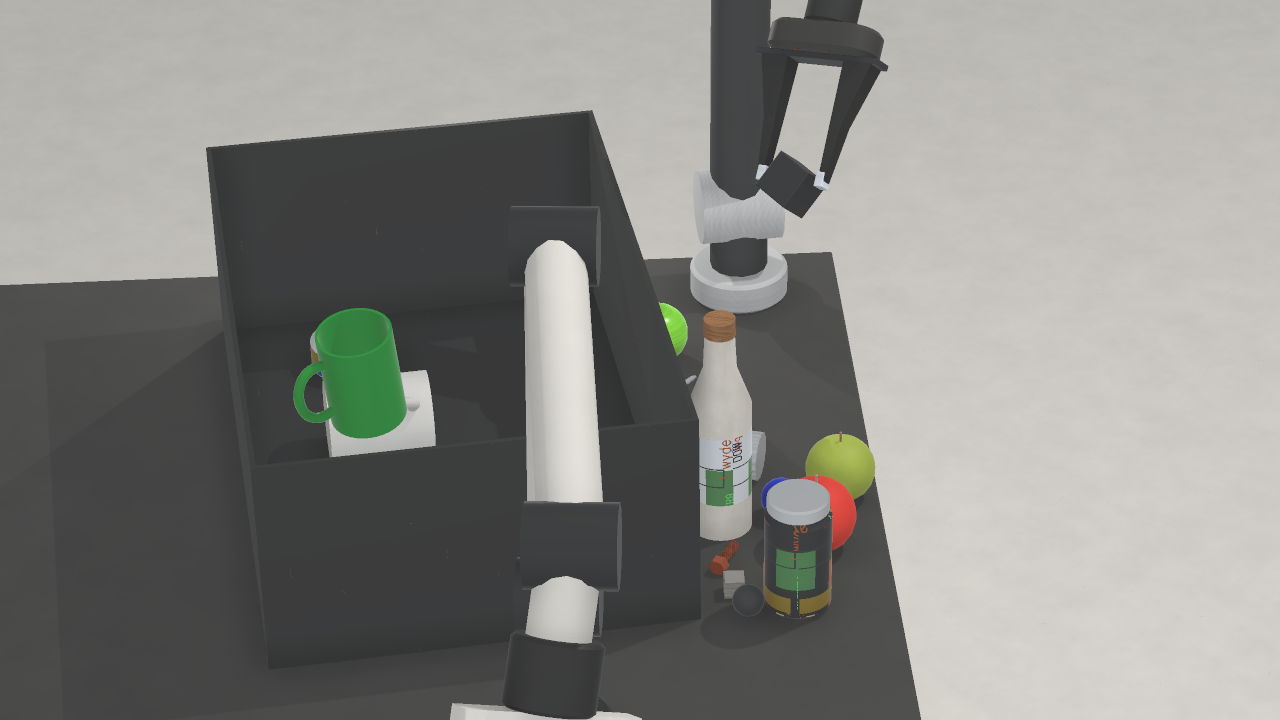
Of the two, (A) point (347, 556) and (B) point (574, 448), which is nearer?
(B) point (574, 448)

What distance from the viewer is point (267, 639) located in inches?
122.54

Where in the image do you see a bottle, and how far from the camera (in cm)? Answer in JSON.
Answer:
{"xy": [723, 434], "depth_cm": 322.6}

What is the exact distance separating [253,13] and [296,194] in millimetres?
2270

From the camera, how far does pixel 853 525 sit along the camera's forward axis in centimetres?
325.2

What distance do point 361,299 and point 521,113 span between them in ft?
6.06

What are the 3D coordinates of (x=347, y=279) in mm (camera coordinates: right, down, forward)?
(-308, -85, 3620)

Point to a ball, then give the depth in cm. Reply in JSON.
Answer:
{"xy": [748, 600], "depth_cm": 316.8}

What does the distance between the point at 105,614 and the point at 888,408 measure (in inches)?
67.95

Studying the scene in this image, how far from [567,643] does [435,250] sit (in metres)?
1.11

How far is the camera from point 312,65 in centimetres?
560.4

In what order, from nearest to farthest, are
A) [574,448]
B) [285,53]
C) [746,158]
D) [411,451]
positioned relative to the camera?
[574,448], [411,451], [746,158], [285,53]

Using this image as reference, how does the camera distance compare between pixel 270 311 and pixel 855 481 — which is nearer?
pixel 855 481

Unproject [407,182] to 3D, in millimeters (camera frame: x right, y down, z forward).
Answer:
(-241, -184, 3571)

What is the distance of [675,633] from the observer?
3.17 metres

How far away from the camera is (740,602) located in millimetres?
3170

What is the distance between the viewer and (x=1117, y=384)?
15.575 ft

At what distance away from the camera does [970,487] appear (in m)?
4.54

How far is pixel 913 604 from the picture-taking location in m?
4.32
